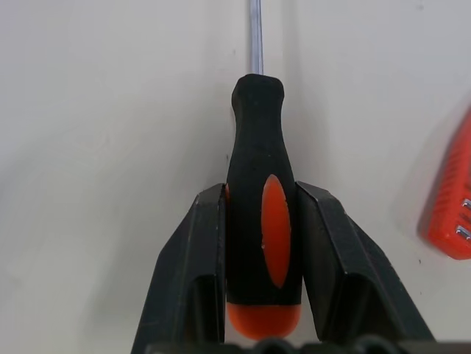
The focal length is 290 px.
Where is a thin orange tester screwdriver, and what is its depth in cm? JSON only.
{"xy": [263, 276], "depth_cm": 7.7}
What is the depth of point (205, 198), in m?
0.079
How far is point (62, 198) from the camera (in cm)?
10.0
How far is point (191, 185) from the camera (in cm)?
10.7
